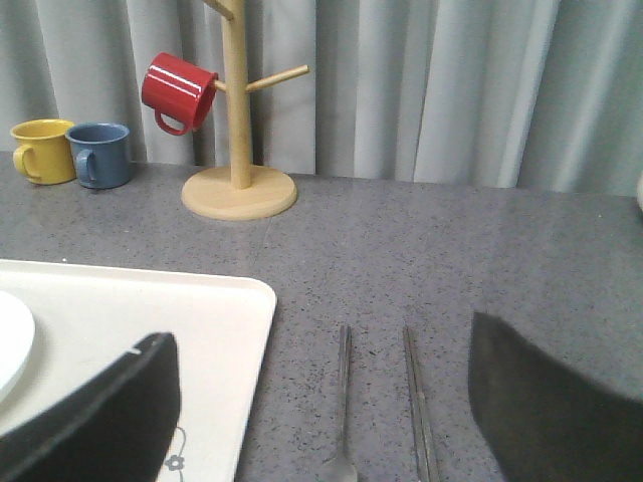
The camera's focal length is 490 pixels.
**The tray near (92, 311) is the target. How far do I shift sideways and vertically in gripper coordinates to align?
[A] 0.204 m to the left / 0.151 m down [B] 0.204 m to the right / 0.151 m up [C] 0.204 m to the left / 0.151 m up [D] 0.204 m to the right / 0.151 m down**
[A] 0.204 m to the left / 0.151 m down

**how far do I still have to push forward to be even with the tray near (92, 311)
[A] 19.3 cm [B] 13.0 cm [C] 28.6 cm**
[C] 28.6 cm

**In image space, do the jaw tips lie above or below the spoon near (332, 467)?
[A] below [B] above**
[B] above

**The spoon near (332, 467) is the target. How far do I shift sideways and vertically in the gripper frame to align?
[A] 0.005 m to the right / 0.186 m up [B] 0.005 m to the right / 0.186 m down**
[B] 0.005 m to the right / 0.186 m down

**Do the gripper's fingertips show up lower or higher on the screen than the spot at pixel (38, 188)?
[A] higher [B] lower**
[B] lower

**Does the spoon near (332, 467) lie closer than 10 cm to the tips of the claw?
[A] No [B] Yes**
[A] No

